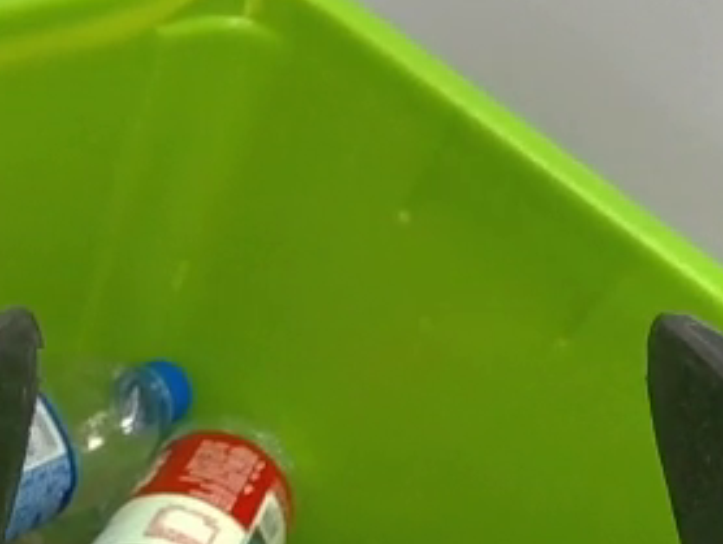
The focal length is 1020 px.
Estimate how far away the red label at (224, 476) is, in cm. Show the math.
Real span ≈ 5.3 cm
Opposite edges: (160, 458), (290, 495)
Span in pixels = √((290 - 160)² + (495 - 458)²) = 135 px
Depth = focal length · real span / span in pixels = 1020 · 5.3 / 135 = 40.0 cm
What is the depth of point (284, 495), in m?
0.401
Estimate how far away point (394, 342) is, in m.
0.386
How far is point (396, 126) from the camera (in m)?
0.356
